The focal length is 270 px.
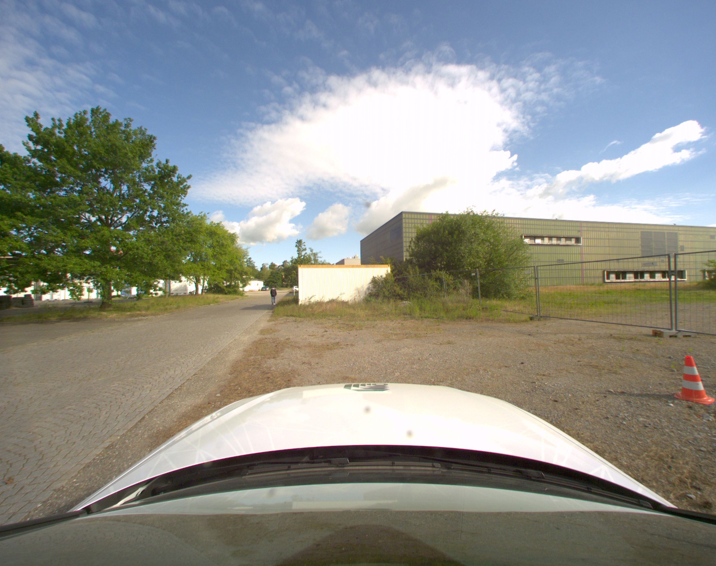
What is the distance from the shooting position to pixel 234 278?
43253mm

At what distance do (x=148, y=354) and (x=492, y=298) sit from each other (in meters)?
17.0

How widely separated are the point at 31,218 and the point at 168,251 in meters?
5.26

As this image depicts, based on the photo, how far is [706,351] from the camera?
16.1ft

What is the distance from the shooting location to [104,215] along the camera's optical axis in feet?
46.6

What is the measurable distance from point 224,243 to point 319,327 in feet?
93.0

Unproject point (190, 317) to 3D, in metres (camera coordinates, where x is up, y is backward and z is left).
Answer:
(-1.82, -14.45, 8.84)

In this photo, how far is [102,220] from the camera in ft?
53.8

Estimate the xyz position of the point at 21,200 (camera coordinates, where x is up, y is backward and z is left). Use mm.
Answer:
(3649, -12259, 14952)

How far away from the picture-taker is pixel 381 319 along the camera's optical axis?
1115 centimetres

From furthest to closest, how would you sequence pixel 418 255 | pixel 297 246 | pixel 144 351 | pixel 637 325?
pixel 297 246 > pixel 418 255 > pixel 637 325 > pixel 144 351

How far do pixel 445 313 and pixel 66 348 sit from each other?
12824 millimetres

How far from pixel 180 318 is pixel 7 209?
9.08 metres

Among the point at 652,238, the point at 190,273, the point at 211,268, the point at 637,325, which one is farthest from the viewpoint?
the point at 652,238

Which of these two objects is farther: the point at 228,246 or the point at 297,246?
the point at 297,246

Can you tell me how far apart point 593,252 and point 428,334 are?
47546 mm

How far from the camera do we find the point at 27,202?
41.3 feet

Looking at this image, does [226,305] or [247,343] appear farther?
[226,305]

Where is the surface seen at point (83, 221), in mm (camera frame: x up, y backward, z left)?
(3348, -15064, 15040)

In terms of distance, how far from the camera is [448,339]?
7019 mm

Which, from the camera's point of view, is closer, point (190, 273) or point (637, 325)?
point (637, 325)

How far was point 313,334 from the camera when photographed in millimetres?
8264

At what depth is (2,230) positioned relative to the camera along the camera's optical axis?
37.9 ft
